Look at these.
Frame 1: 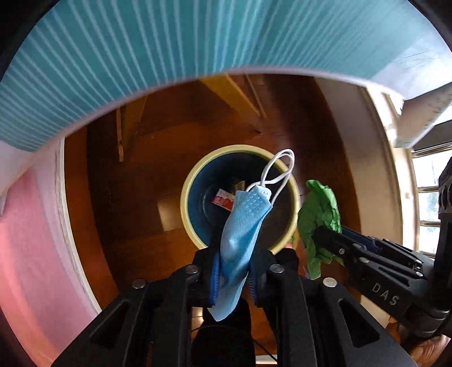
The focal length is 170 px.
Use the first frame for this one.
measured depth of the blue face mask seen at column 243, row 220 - 91 mm
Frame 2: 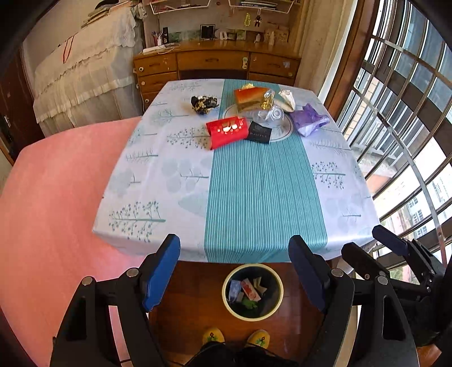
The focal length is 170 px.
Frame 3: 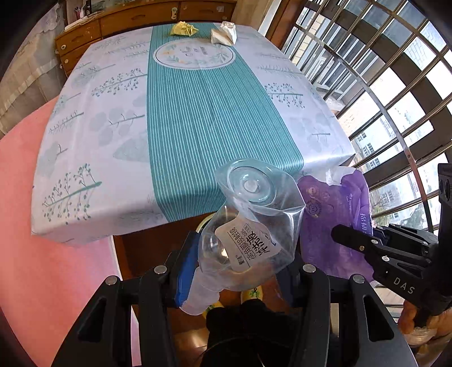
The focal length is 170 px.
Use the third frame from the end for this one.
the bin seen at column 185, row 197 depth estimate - 335 mm
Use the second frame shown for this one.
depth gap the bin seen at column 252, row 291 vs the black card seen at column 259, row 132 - 347 mm
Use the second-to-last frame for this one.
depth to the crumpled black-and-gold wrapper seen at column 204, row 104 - 436 mm
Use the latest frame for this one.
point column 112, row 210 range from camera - 183 mm
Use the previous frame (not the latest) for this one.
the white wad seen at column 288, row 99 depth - 465 mm
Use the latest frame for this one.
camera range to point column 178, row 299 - 64 mm
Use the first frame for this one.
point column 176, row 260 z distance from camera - 565 mm
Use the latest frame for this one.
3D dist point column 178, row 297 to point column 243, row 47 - 575 mm
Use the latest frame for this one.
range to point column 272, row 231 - 87 mm
